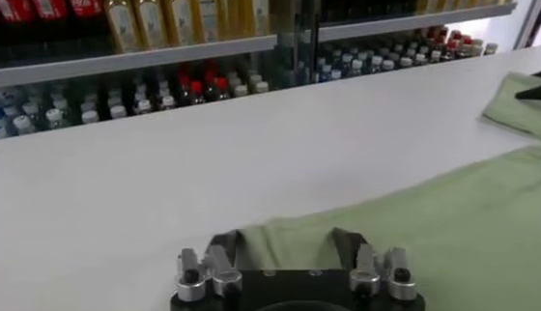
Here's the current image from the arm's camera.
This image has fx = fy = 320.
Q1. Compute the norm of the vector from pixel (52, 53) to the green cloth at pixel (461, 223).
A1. 89.8 centimeters

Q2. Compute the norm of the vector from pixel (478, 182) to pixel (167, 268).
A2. 26.5 centimeters

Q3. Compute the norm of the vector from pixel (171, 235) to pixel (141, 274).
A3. 3.5 centimeters

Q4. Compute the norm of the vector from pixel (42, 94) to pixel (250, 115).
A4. 84.8 centimeters

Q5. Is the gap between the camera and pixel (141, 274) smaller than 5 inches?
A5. No

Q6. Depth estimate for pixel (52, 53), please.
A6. 76.1 centimeters

